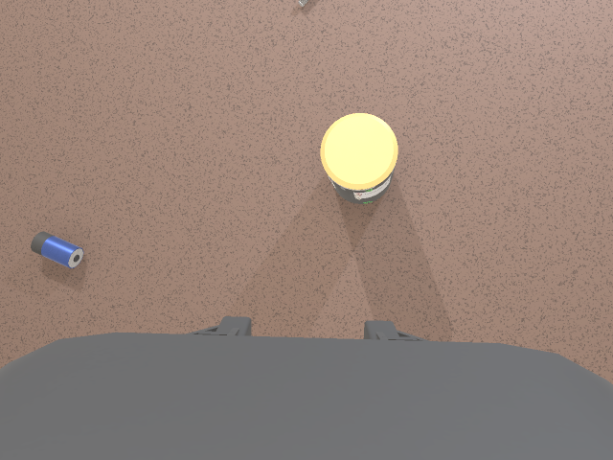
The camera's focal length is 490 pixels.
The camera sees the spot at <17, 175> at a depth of 0.589 meters.
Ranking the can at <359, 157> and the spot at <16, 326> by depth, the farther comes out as the spot at <16, 326>.
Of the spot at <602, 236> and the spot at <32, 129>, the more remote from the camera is the spot at <32, 129>.
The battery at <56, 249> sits 0.549 meters from the camera.
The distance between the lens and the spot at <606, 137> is 0.503 meters.
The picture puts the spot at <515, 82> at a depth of 0.518 meters.
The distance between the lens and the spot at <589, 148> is 0.505 meters.
